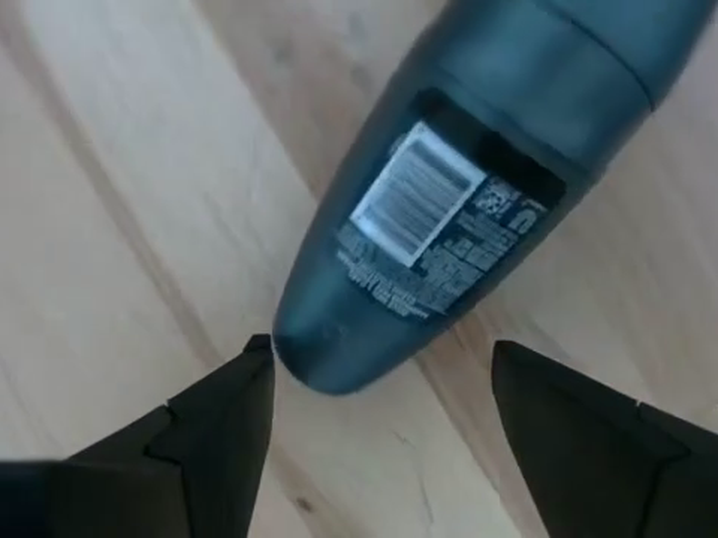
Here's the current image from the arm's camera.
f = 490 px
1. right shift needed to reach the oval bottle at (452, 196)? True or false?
True
